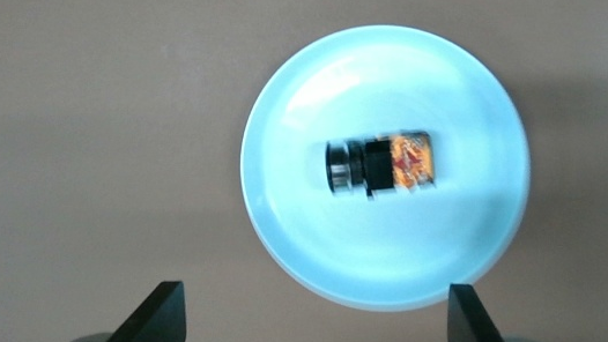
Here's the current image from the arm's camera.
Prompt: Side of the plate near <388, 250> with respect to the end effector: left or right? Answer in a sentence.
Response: Relative to the end effector, the plate near <388, 250> falls on the right.

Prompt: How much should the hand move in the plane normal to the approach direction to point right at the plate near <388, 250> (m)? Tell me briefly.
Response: Move the gripper 0.041 m right and 0.028 m down.

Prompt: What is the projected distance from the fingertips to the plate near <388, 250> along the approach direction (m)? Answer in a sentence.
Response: Depth-wise, along the approach, the plate near <388, 250> lies in front of the fingers by 0.145 m.

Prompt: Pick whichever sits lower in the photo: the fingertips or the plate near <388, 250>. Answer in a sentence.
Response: The fingertips are lower in the photo.

